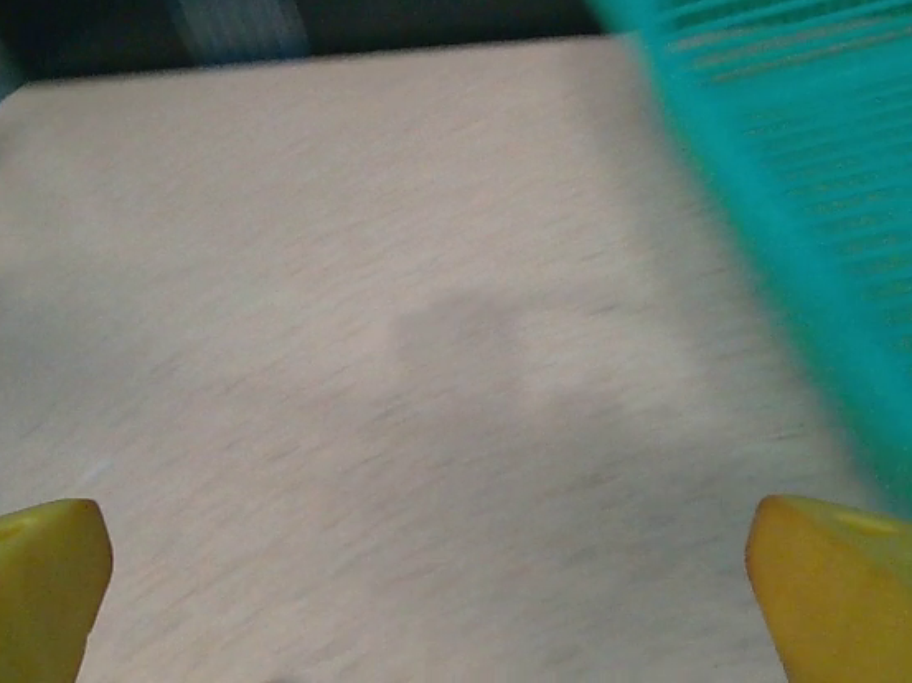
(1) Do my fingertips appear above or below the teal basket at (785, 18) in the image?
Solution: Below
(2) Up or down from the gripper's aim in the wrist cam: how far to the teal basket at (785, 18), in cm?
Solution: 5.0 centimeters up
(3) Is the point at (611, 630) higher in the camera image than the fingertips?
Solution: No
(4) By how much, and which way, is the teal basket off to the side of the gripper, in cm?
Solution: 22.6 centimeters to the right
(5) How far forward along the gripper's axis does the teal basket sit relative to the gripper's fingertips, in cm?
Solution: About 36.4 centimeters
